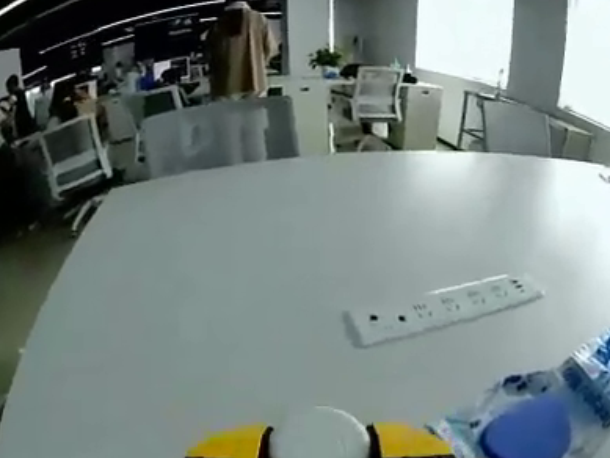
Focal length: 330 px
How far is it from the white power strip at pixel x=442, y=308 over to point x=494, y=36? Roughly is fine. 347 cm
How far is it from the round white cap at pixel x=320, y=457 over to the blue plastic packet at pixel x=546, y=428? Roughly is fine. 27 cm
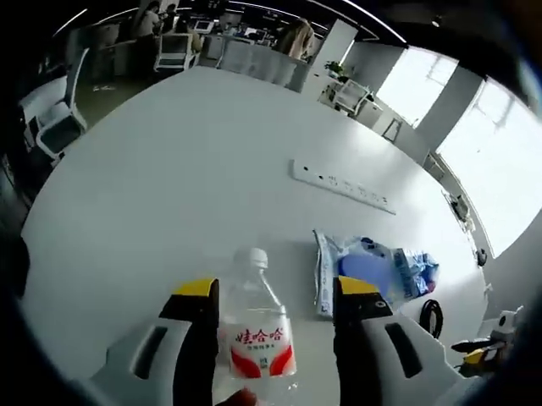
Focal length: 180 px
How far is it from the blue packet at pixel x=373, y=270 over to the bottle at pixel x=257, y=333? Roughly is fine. 20 cm
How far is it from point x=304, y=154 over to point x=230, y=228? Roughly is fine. 24 cm
